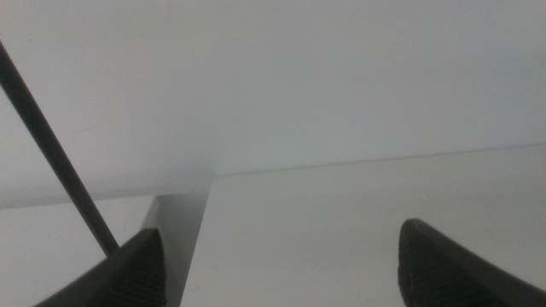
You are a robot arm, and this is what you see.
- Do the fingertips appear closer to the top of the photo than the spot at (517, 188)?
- No.
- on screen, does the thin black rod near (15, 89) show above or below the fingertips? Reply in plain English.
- In the photo, the thin black rod near (15, 89) is above the fingertips.
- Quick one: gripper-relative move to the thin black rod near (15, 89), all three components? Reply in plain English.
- The arm brings its fingertips to the thin black rod near (15, 89) by translating the gripper 219 mm left, 1 mm up and 224 mm forward.
